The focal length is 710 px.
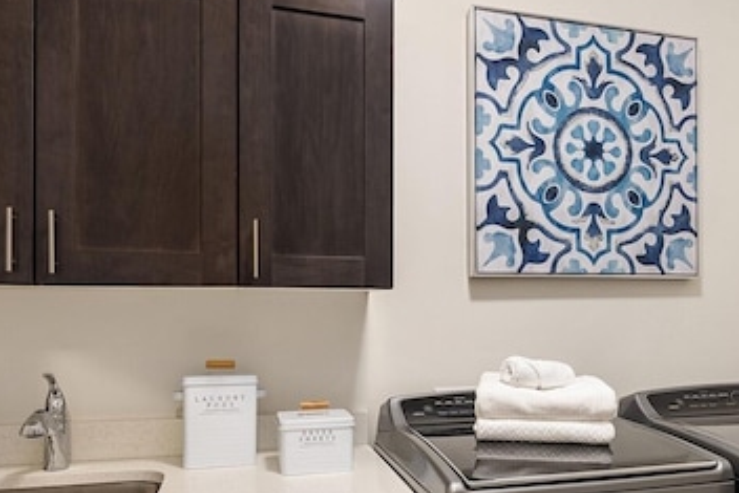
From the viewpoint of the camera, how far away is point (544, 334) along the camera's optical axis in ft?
7.25

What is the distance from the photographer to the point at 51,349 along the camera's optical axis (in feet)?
6.27

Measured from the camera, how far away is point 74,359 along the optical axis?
1.92 m

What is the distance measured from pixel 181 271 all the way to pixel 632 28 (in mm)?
1672

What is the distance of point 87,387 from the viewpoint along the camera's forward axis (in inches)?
75.6

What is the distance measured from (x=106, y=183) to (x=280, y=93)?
0.44 meters

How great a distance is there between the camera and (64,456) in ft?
5.91

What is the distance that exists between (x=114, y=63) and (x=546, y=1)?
1348 mm

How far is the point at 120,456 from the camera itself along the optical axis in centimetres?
189

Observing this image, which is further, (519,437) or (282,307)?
(282,307)

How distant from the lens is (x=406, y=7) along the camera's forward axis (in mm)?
2156

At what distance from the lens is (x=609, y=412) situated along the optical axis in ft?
5.40

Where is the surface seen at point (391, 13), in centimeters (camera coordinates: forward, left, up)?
(180, -6, 58)

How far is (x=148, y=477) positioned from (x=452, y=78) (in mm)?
1406

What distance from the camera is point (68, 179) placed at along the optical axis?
163 centimetres

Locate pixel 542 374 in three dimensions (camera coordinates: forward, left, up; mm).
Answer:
(1724, -437, -322)

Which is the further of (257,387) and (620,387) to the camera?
(620,387)

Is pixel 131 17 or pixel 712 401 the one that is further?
pixel 712 401

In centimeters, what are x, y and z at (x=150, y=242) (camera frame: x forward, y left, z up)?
(166, 49, 1)

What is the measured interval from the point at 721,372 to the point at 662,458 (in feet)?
3.22

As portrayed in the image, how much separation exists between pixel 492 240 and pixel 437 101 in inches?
17.8
